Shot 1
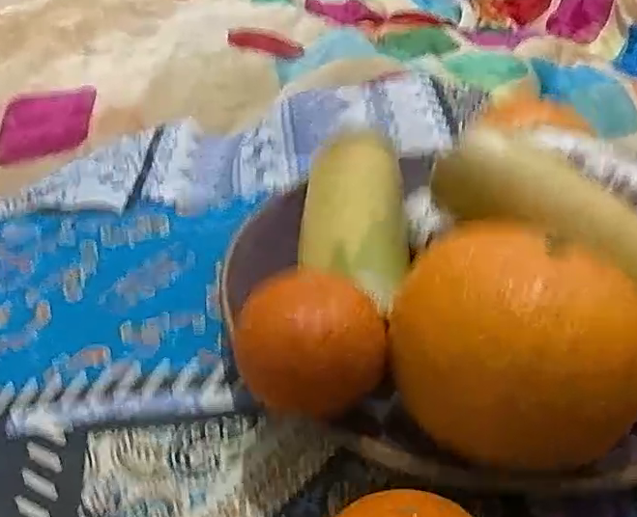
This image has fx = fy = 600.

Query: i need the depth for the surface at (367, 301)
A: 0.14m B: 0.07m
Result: A: 0.14m
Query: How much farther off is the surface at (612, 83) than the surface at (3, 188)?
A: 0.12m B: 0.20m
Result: A: 0.12m
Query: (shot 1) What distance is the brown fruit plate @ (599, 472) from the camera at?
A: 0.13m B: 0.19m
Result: A: 0.13m
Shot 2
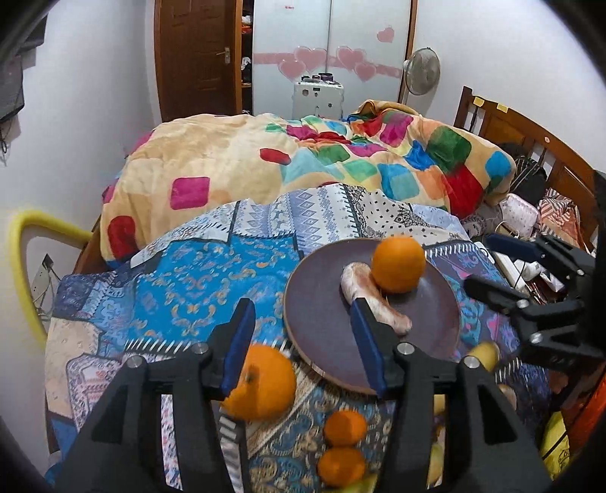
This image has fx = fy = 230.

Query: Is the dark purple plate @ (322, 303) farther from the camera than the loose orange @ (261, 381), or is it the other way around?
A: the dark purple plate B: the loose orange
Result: A: the dark purple plate
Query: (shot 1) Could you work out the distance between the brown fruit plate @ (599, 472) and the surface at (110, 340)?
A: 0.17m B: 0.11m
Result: A: 0.17m
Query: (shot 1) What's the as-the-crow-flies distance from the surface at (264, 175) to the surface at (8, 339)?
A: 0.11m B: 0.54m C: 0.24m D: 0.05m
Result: C: 0.24m
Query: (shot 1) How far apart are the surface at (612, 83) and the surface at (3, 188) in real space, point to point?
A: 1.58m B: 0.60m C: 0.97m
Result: B: 0.60m
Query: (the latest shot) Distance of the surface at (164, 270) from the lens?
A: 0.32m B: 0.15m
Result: A: 0.32m
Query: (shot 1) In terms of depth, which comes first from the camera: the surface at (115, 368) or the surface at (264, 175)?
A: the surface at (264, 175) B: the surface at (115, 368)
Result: B: the surface at (115, 368)
